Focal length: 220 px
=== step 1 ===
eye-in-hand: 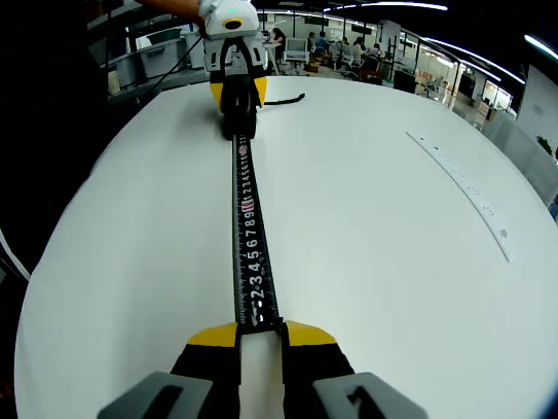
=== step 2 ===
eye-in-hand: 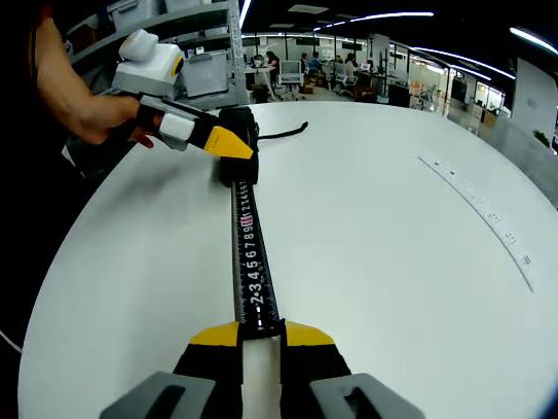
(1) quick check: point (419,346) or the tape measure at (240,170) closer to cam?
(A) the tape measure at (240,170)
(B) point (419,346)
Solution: B
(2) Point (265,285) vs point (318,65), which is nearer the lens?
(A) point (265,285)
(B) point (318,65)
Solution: A
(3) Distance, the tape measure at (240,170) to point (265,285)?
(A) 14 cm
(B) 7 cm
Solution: A
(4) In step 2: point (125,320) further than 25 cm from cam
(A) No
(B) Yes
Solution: A
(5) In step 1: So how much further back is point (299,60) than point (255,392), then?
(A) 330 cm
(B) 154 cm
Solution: A
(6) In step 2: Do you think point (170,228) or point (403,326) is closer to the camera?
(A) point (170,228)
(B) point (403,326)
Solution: B
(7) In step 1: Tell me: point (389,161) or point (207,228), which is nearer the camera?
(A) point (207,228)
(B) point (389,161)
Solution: A
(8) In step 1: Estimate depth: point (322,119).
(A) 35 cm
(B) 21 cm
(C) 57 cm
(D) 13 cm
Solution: A
